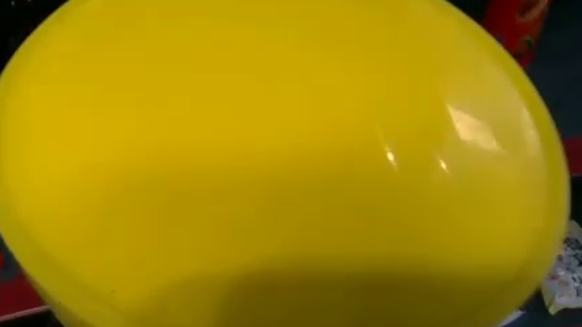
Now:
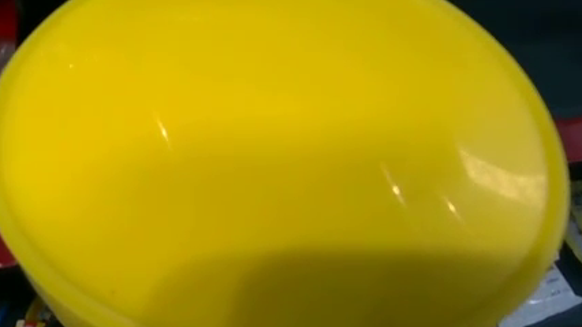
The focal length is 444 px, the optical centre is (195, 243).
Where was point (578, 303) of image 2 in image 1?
[517, 316]
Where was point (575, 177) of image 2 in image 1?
hidden
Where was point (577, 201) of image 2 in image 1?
hidden
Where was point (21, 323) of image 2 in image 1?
out of view
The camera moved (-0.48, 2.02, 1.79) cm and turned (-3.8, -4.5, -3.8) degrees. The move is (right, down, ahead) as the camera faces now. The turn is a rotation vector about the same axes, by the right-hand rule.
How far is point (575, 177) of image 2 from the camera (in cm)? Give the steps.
Same point in image 1: hidden, so can't triangulate
Depth by eye ≈ 82.5 cm
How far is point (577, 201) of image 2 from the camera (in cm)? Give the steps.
Same point in image 1: hidden, so can't triangulate
Depth by eye ≈ 79.8 cm
